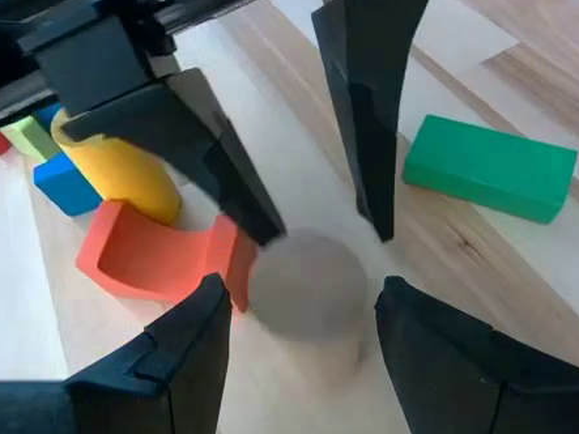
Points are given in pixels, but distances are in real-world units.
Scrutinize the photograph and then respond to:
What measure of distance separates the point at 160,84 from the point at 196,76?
33mm

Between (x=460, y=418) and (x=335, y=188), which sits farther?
(x=335, y=188)

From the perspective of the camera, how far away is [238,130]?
21.7 centimetres

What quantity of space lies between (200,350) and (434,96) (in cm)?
18.7

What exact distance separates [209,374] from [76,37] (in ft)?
0.26

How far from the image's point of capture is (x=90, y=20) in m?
0.09

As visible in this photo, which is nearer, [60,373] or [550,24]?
[60,373]

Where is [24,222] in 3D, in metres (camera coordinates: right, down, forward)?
(-0.132, 0.003, 0.201)

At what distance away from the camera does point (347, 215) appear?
0.605ft

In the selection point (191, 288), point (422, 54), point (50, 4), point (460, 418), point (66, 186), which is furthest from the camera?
point (50, 4)

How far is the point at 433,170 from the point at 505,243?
0.04 metres

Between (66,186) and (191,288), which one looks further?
(66,186)

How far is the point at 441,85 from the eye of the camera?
0.716 ft

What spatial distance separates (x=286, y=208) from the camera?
0.19 m

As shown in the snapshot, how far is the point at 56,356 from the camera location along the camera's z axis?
16.4cm

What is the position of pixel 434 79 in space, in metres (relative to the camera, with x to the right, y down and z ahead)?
(0.073, -0.070, 0.221)

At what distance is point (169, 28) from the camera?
0.11 m

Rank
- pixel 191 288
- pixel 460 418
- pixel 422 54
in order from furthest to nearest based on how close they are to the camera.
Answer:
pixel 422 54, pixel 191 288, pixel 460 418

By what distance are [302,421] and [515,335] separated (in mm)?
80

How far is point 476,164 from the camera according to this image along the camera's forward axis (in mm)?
174

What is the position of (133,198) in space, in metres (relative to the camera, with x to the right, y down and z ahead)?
(-0.063, -0.008, 0.166)

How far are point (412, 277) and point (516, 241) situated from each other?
4.4cm

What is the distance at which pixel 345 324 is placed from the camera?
10.5cm
